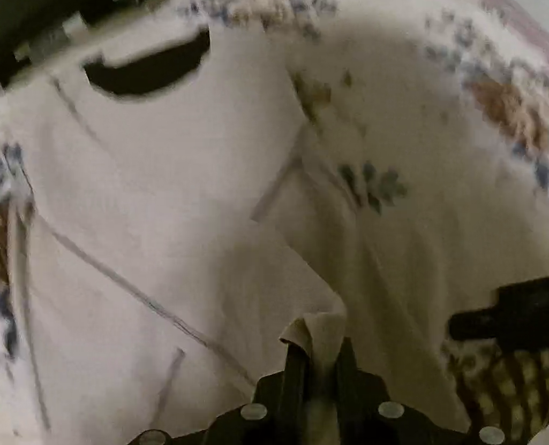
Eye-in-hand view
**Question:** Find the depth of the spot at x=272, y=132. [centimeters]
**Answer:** 28.3 centimeters, roughly.

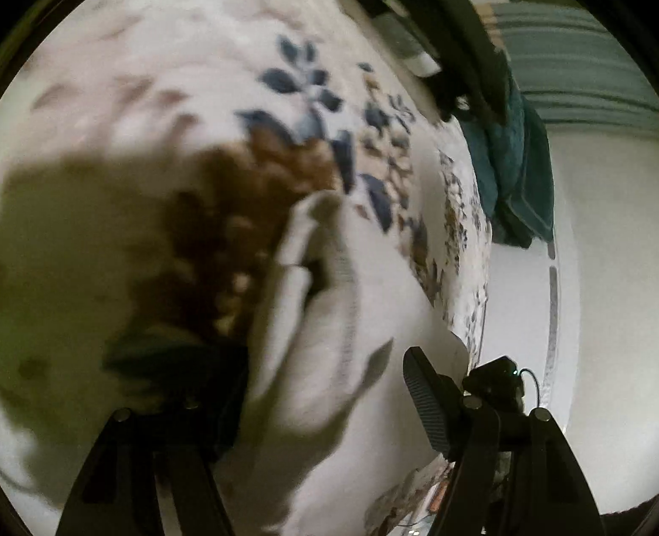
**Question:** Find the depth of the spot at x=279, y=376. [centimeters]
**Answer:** 9.0 centimeters, roughly.

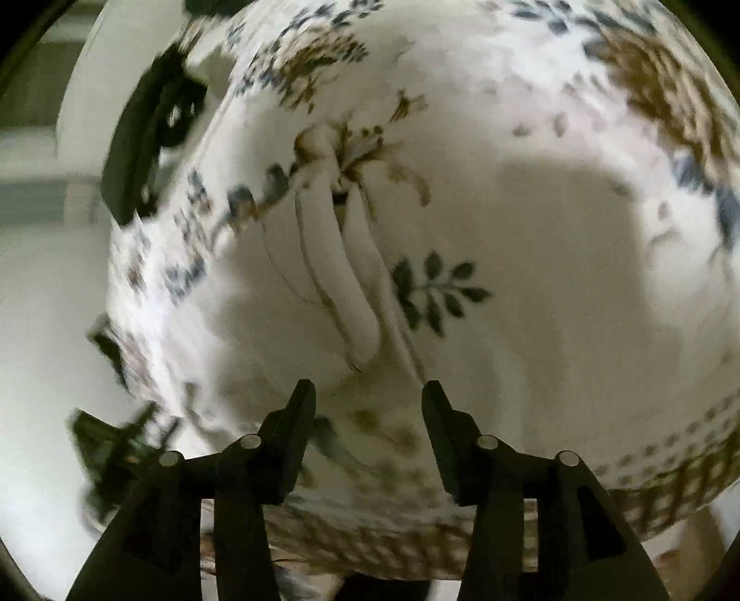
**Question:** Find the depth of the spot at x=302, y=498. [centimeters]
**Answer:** 22.9 centimeters, roughly.

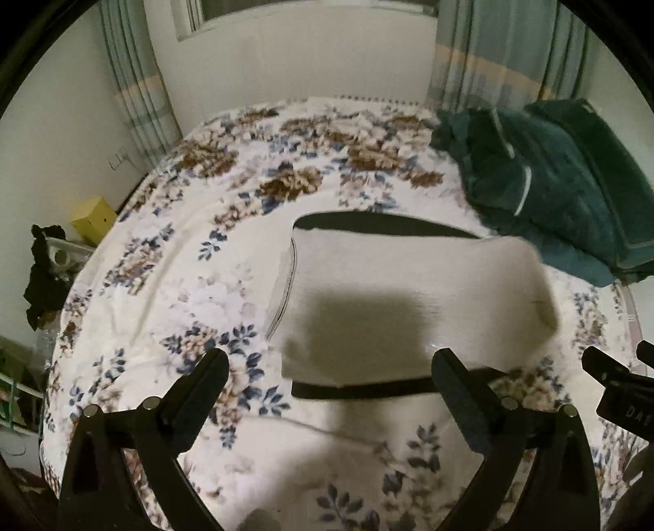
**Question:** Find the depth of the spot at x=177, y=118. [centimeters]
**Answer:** 116.0 centimeters, roughly.

